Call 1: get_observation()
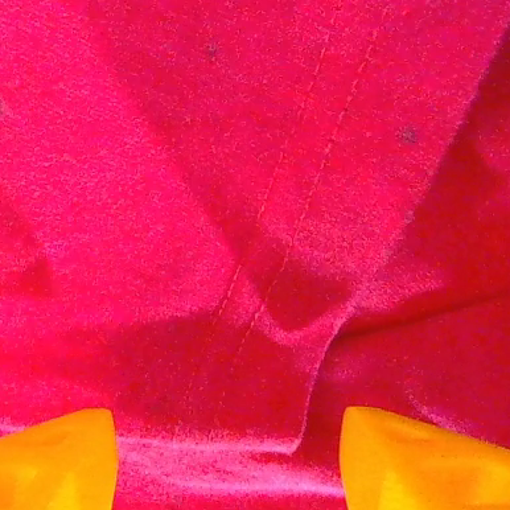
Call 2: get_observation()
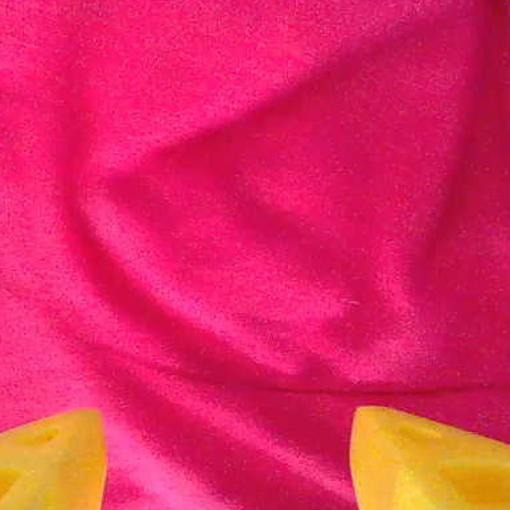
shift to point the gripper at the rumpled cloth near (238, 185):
4 millimetres right; 21 millimetres up
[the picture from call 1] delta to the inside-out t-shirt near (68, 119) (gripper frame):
27 millimetres left; 52 millimetres up; 19 millimetres forward
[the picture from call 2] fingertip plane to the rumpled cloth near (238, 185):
70 millimetres
